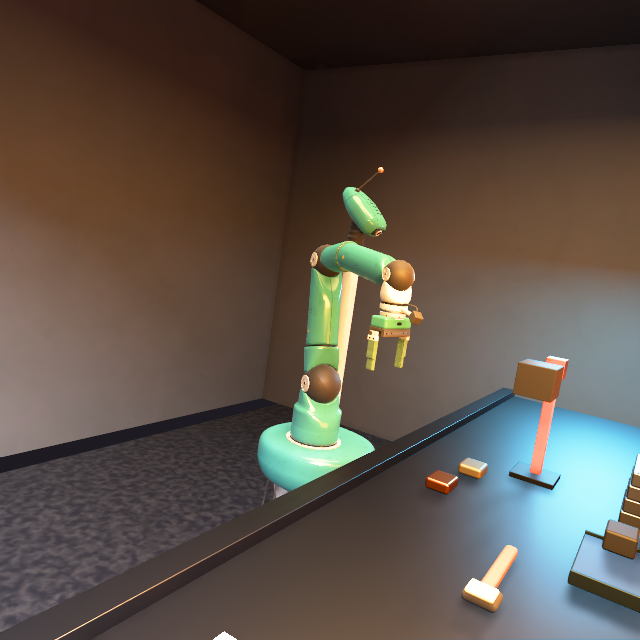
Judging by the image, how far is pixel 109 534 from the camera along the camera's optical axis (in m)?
2.51

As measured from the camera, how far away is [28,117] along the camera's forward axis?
9.613 ft

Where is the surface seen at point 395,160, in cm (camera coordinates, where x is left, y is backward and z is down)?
(-60.5, -434.2, -127.8)

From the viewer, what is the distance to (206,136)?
3.99 meters

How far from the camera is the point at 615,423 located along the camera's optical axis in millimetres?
2392

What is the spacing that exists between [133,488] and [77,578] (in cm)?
82.9

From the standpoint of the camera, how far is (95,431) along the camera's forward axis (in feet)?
11.98

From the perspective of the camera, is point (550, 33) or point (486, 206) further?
point (486, 206)

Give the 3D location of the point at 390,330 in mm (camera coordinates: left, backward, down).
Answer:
(-171, -1317, 26)

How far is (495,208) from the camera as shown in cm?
392.3

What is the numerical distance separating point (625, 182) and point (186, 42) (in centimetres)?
304.8

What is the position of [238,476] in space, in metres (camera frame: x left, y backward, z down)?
(0.502, -3.338, 0.964)

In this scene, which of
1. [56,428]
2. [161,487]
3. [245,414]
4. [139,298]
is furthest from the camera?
[245,414]

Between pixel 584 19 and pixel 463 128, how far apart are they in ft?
3.37

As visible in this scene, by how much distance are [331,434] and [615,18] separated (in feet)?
10.11

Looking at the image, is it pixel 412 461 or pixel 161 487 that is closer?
pixel 412 461

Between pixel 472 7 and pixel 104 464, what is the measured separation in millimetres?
3517

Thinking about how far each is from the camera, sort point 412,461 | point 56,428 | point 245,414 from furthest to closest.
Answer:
point 245,414 → point 56,428 → point 412,461

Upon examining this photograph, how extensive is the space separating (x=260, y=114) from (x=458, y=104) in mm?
1568

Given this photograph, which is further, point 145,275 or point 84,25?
point 145,275

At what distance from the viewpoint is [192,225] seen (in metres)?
4.04

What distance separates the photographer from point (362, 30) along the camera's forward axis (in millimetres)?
3799

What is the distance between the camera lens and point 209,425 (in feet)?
13.72
